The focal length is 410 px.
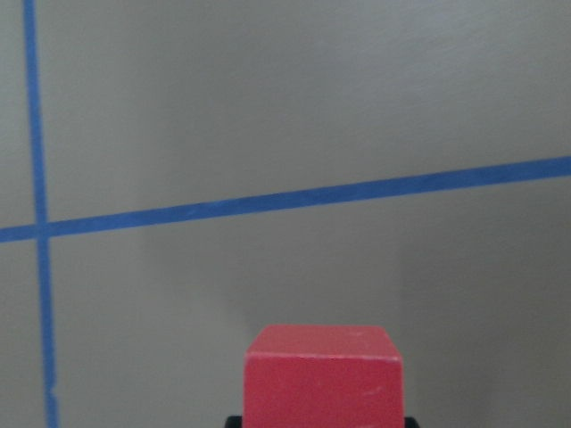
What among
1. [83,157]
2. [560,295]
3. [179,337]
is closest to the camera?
[560,295]

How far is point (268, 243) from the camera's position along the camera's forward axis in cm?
24.2

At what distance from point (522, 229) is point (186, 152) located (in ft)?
0.64

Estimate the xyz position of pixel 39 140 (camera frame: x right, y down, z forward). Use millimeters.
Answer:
(-170, -50, 284)

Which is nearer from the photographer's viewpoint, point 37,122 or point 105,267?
point 105,267

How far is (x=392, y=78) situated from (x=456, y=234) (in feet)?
0.31

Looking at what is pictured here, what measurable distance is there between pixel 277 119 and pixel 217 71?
0.05 m

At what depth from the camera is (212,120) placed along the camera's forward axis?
255 millimetres

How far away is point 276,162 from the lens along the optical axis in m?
0.24

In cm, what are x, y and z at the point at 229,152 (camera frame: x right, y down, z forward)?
(-3.4, -3.6, 25.1)

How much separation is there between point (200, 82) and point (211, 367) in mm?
175

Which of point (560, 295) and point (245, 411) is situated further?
point (560, 295)

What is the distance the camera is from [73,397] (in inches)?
10.39

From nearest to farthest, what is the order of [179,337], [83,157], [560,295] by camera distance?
[560,295] → [179,337] → [83,157]

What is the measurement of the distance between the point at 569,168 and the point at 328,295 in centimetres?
14.0

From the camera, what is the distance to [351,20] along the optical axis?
240mm

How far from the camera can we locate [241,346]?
9.49 inches

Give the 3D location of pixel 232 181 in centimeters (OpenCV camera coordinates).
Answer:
(-3.2, -1.9, 25.0)

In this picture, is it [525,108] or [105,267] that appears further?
[105,267]

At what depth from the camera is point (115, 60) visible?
0.28m

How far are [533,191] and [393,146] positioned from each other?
7.4 cm

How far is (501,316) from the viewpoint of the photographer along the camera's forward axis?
0.21 m

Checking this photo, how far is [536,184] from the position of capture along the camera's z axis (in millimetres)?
212
